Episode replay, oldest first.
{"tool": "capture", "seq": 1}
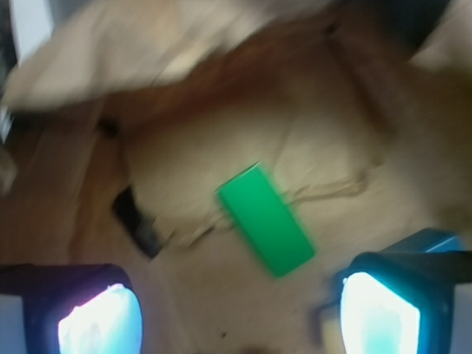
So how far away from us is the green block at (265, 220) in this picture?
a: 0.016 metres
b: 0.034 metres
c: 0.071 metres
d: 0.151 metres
d: 0.151 metres
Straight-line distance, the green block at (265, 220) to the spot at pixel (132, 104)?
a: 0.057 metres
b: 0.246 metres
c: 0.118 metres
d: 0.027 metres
c: 0.118 metres
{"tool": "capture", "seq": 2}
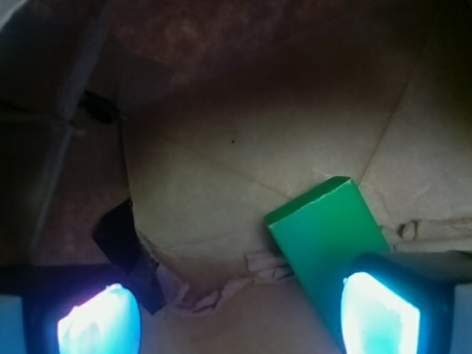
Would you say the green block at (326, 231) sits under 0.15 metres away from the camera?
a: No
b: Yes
b: Yes
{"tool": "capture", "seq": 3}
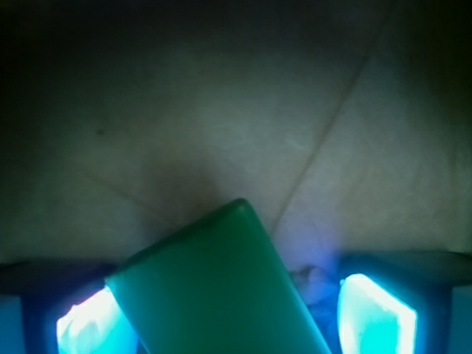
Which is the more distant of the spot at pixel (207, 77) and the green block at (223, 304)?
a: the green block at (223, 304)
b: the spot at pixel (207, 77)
b: the spot at pixel (207, 77)
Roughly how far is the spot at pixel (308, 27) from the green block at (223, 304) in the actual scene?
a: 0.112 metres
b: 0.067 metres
b: 0.067 metres
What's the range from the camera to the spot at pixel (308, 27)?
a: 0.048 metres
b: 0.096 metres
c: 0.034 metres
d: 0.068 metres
d: 0.068 metres
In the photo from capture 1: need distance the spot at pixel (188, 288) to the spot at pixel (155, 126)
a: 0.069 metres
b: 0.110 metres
b: 0.110 metres
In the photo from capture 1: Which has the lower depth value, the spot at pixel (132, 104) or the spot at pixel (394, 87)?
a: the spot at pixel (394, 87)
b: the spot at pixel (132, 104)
a: the spot at pixel (394, 87)
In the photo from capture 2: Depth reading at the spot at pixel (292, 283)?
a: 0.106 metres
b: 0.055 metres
a: 0.106 metres
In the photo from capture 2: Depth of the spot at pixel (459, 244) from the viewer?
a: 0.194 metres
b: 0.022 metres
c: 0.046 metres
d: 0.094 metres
d: 0.094 metres
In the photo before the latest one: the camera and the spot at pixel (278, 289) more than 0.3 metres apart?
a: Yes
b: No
b: No
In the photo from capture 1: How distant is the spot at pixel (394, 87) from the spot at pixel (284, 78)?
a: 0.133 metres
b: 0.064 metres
b: 0.064 metres
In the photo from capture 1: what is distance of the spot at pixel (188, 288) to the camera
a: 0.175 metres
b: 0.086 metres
a: 0.175 metres
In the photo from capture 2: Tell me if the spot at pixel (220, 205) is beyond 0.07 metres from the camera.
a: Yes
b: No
a: Yes
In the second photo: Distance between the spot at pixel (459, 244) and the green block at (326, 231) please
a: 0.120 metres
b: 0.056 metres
b: 0.056 metres
